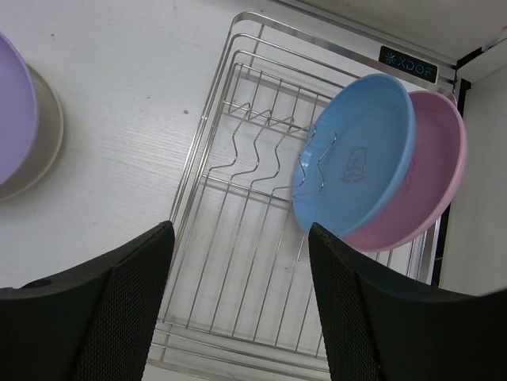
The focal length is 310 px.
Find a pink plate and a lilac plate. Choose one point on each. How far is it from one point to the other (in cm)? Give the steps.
Pink plate: at (426, 190), depth ≈ 32.0 cm
Lilac plate: at (18, 97), depth ≈ 37.0 cm
Gap across the image ≈ 47.8 cm
Depth gap = 37.0 - 32.0 = 5.0 cm
Straight-line distance = √(gap across the image² + depth gap²) = √(47.8² + 5.0²) = 48.1 cm
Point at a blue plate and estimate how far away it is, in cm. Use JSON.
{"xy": [360, 144], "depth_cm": 36.8}
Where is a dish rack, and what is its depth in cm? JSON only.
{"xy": [238, 319], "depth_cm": 42.7}
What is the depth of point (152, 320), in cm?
11.9
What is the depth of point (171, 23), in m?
0.452
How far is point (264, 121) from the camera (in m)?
0.460
